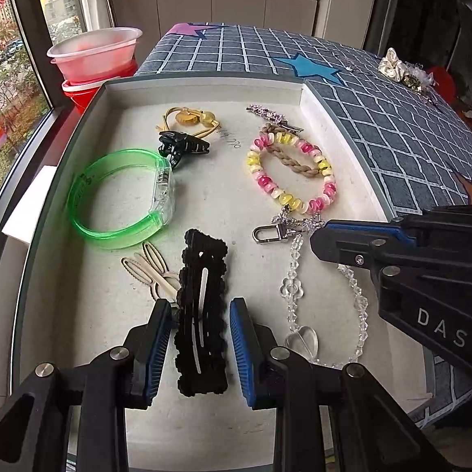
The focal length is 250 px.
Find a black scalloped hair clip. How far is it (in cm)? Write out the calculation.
Location: (203, 252)
Opposite edges: (178, 312), (223, 312)
Size in the image = 223 - 178 = 45 px
Real size ≈ 2.3 cm
Depth = focal length · real size / size in the image = 250 · 2.3 / 45 = 12.8 cm
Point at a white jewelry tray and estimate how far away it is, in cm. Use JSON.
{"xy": [79, 306], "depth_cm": 13.0}
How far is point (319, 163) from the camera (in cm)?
17.0
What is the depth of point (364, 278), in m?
0.13
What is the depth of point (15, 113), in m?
0.69
